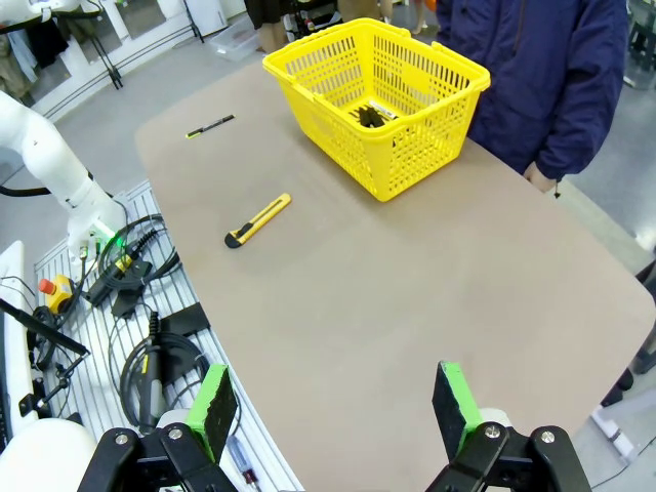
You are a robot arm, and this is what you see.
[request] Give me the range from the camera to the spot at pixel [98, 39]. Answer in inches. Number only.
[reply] 109.0
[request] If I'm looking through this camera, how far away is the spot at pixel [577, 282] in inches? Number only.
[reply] 17.8
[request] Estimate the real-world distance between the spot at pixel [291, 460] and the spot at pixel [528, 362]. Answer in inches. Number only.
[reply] 13.6
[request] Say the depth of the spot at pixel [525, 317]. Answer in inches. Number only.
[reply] 18.0
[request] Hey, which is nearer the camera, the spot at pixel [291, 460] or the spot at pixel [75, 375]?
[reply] spot at pixel [291, 460]
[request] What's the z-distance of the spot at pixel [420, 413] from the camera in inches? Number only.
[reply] 17.5
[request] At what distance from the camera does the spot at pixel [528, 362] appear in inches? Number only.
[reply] 16.8
